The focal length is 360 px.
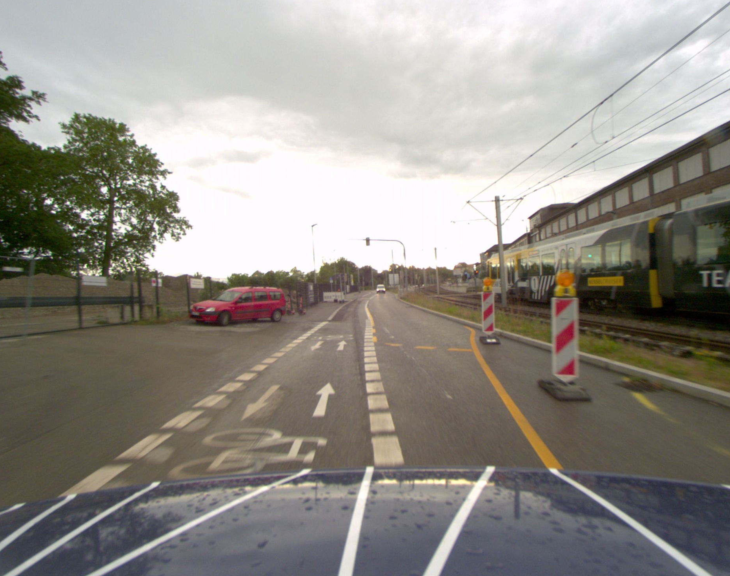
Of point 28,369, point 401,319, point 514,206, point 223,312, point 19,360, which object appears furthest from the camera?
point 514,206

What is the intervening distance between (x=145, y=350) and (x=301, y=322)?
8.26 meters

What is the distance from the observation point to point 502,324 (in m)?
11.3

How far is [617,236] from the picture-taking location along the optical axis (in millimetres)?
13336

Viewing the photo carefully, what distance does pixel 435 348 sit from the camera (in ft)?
28.1

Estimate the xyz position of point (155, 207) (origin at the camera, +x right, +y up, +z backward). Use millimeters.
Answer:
(-22621, 8618, -38945)

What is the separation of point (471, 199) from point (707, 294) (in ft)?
52.4

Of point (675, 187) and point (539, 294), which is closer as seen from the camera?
point (539, 294)

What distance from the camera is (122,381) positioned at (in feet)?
21.8

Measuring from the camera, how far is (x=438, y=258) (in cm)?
5612

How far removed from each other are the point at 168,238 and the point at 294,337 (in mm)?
36045

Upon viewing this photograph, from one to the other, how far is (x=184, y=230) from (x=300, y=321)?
3193 cm

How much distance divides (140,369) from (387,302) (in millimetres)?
21443

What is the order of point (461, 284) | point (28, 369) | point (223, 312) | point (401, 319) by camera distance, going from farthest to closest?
point (461, 284), point (401, 319), point (223, 312), point (28, 369)

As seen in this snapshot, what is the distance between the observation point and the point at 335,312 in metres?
22.6

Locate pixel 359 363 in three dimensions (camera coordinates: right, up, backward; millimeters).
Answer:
(-114, -1652, -7782)

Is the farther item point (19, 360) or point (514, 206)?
point (514, 206)

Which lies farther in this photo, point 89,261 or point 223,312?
point 89,261

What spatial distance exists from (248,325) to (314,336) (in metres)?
4.85

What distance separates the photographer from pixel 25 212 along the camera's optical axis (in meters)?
28.8

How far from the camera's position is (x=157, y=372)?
734 centimetres

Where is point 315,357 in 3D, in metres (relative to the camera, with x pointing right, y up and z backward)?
(-1.20, -1.68, -8.69)

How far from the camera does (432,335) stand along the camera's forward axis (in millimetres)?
10662
